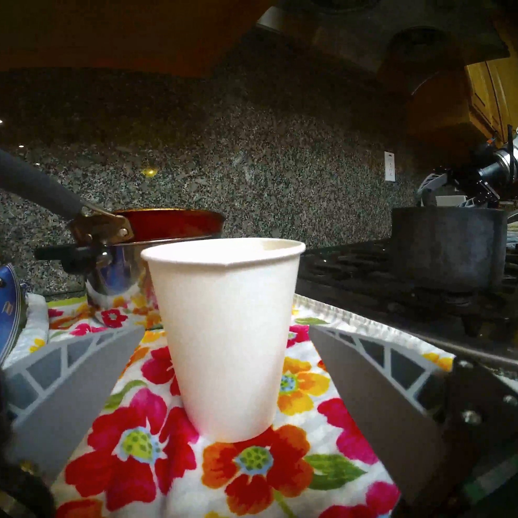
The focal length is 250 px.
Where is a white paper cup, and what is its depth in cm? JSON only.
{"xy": [224, 340], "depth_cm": 11.4}
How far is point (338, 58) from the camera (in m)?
0.67
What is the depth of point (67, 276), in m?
0.48
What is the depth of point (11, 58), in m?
0.34
